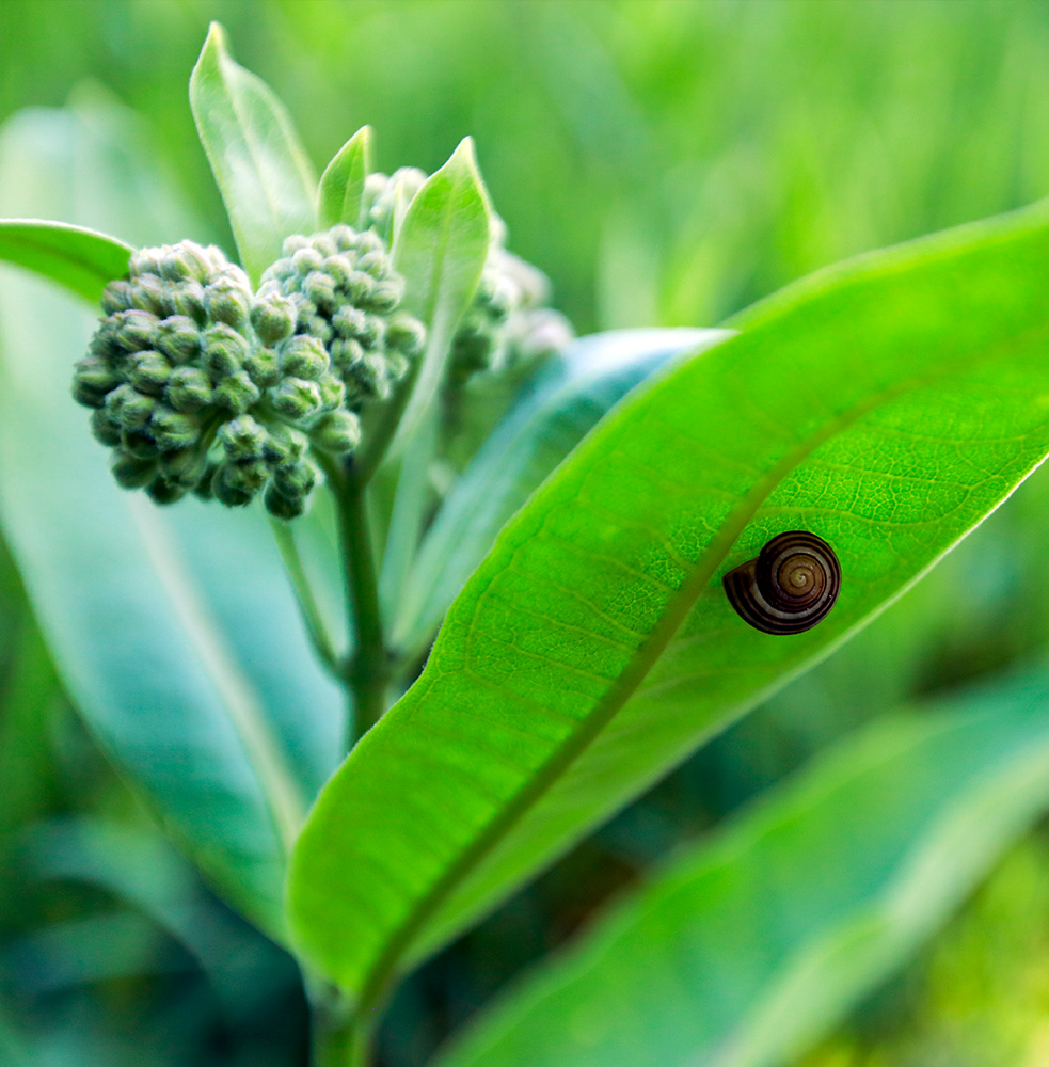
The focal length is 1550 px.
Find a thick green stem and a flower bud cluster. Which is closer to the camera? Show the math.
Thick green stem: pixel (361, 598), depth ~ 28.5 cm
Flower bud cluster: pixel (211, 384), depth ~ 25.8 cm
Comparison: 25.8 < 28.5
Closer: flower bud cluster
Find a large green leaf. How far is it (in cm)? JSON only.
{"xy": [527, 463], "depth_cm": 29.8}
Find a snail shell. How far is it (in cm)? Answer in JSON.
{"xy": [785, 584], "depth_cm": 24.5}
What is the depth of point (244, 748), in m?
0.352
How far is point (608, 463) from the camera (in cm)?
23.2
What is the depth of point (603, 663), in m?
0.258
